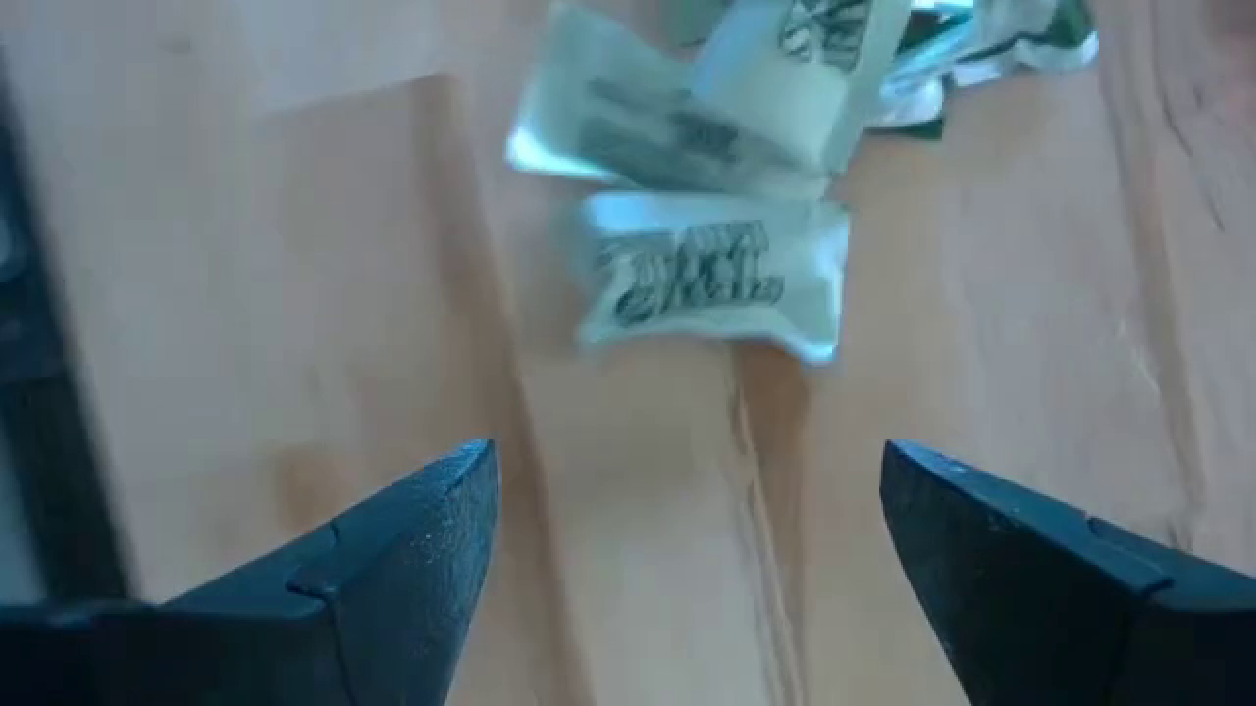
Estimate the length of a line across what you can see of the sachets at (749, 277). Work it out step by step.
Real span ≈ 4.8 cm
Edge pixels: (596, 270), (843, 282)
Span in the image = sqrt((843 - 596)^2 + (282 - 270)^2) = 247 px
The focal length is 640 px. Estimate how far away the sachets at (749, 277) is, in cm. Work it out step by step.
Depth = focal length * real span / span in the image = 640 * 4.8 / 247 = 12.4 cm
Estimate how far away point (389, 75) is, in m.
0.130
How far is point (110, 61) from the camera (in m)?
0.132
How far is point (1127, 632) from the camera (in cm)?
6.0
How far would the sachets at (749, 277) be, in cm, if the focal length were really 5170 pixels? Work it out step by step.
Depth = focal length * real span / span in the image = 5170 * 4.8 / 247 = 100.5 cm
